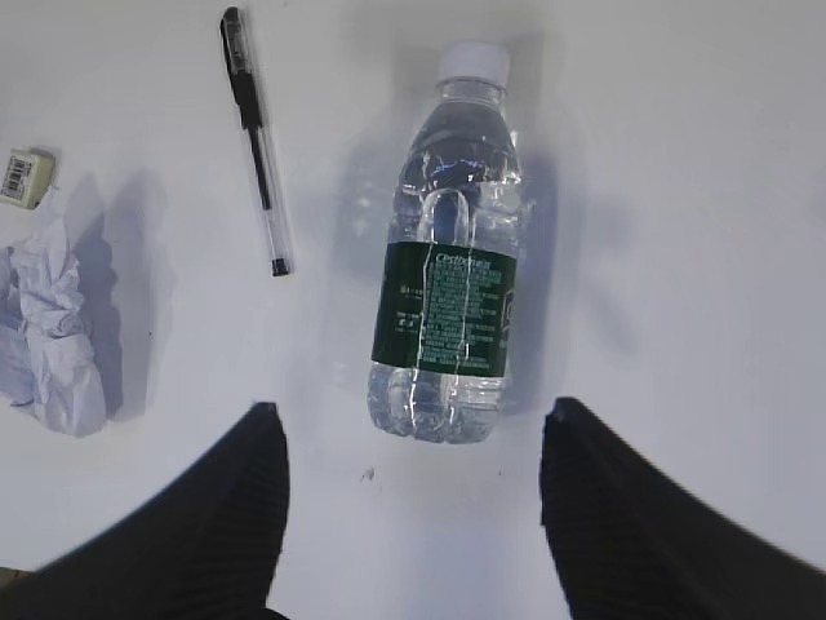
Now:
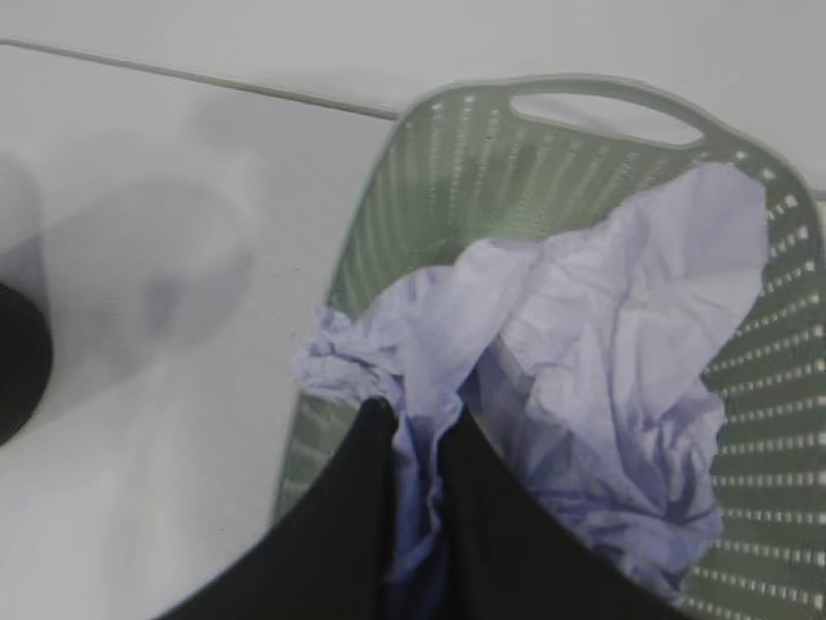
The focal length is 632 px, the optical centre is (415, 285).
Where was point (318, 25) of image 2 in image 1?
out of view
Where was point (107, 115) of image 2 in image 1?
out of view
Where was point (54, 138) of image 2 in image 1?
out of view
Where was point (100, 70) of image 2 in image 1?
out of view
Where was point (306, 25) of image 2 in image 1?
out of view
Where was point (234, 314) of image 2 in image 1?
out of view
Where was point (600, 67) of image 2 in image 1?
out of view
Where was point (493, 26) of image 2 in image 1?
out of view
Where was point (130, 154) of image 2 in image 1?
out of view
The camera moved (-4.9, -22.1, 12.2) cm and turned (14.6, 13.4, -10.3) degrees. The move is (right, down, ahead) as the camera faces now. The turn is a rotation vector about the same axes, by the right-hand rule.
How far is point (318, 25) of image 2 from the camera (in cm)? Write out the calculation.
In image 1: out of view, so can't triangulate
Depth ≈ 32.8 cm
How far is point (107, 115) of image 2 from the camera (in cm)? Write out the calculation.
In image 1: out of view, so can't triangulate
Depth ≈ 30.5 cm
